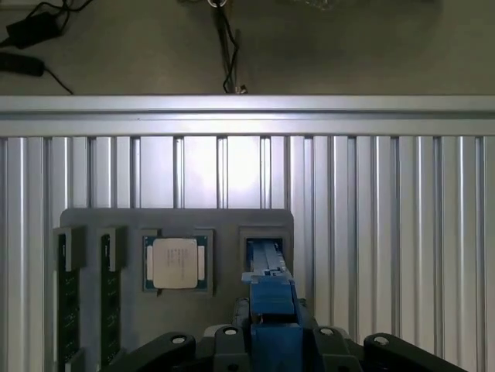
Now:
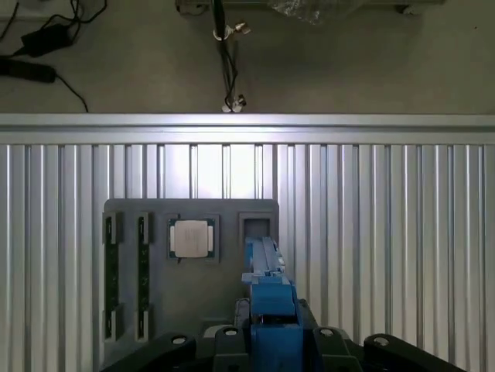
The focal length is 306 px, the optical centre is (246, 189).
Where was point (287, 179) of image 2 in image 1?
[303, 181]
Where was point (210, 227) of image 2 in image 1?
[201, 247]
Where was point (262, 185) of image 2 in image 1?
[270, 190]
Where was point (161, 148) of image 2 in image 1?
[136, 141]
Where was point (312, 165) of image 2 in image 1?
[336, 163]
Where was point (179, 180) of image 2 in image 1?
[161, 183]
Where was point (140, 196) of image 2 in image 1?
[108, 205]
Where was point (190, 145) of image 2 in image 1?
[175, 137]
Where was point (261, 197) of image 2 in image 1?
[269, 206]
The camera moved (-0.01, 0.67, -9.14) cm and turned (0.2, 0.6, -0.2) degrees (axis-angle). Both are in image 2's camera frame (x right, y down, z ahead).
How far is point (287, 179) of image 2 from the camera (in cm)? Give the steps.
Match in image 1: (303, 181)
Lens distortion: small
With the camera's turn undone = (303, 181) rotated by (-0.2, -0.6, 0.2) degrees = (300, 182)
Disparity in x = 300 - 287 = 13 px
Pixels from centre = 300 - 246 = 54 px
Depth = (focal length * move right - pixels from centre * move ahead) / disparity = (306 * (-0.01) - 54 * (-9.14)) / 13 = (-3.06 - (-493.56)) / 13 = 490.5 / 13 = 37.7 cm
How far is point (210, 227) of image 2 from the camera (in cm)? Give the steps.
Match in image 1: (201, 247)
Lens distortion: small
With the camera's turn undone = (201, 247) rotated by (-0.2, -0.6, 0.2) degrees = (197, 248)
Disparity in y = 248 - 227 = 21 px
Pixels from centre = 248 - 189 = 59 px
Depth = (focal length * move down - pixels from centre * move ahead) / disparity = (306 * 0.67 - 59 * (-9.14)) / 21 = (205.02 - (-539.26)) / 21 = 744.28 / 21 = 35.4 cm
